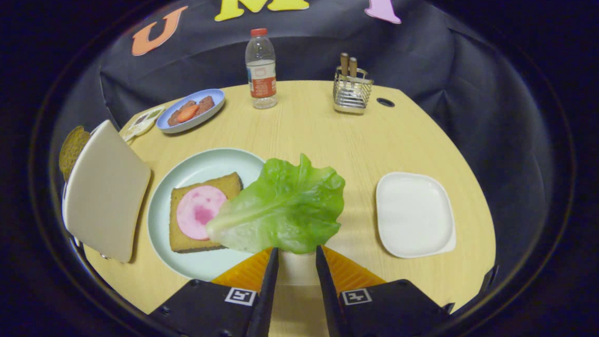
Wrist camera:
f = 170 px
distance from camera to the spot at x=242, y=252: 15.3 cm
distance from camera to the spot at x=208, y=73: 49.9 cm
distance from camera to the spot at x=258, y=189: 17.4 cm
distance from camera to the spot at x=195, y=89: 53.9 cm
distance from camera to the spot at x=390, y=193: 21.3 cm
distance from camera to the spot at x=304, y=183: 17.1 cm
